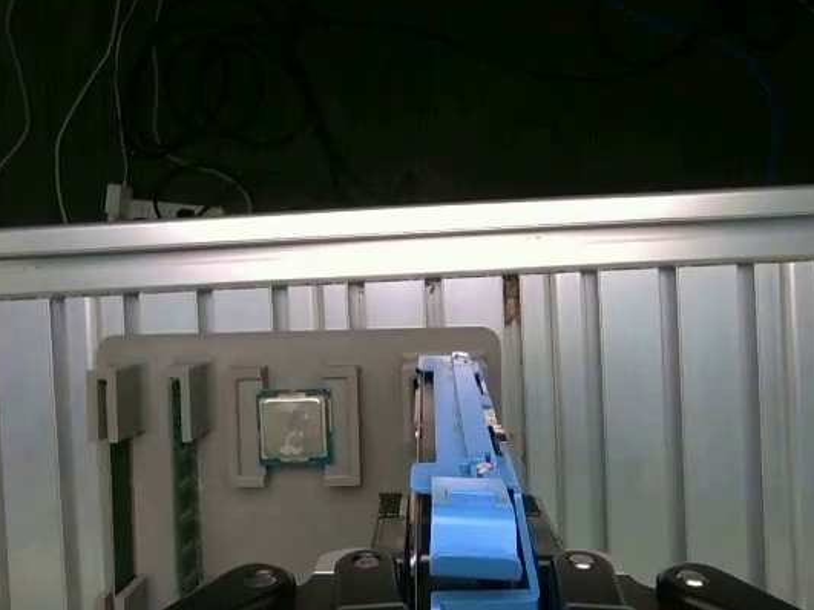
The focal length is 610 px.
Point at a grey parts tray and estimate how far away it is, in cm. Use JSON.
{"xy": [201, 509], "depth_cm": 30.9}
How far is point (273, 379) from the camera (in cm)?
30.5
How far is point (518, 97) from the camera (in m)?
1.14
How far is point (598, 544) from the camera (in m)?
0.31
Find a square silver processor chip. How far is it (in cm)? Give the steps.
Position in the image: (293, 417)
Opposite edges: (293, 393), (295, 464)
Apparent size = sqrt((295 - 293)**2 + (464 - 393)**2) = 71 px
Actual size ~ 3.5 cm
Distance from the camera = focal length * actual size / apparent size = 610 * 3.5 / 71 = 30.1 cm
